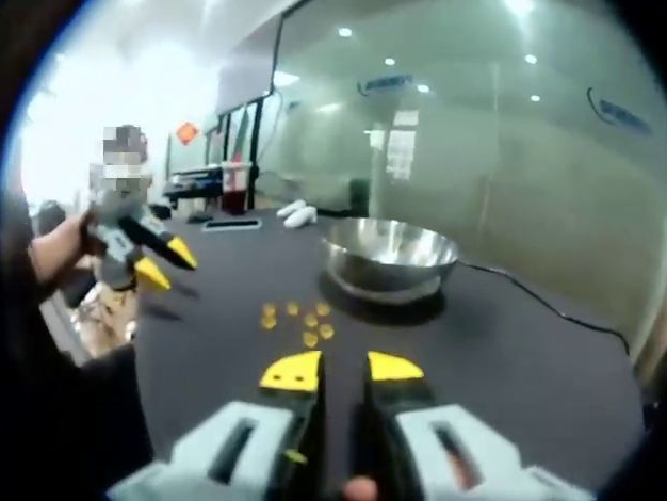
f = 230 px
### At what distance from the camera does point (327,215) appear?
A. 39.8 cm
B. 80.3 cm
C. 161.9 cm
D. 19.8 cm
B.

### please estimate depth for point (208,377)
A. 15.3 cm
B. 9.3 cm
A.

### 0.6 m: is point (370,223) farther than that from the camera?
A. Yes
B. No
B.

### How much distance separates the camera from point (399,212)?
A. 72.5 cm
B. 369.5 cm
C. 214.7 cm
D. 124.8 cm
A.

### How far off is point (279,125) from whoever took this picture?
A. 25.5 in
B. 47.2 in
B.

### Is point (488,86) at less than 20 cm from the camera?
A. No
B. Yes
A.

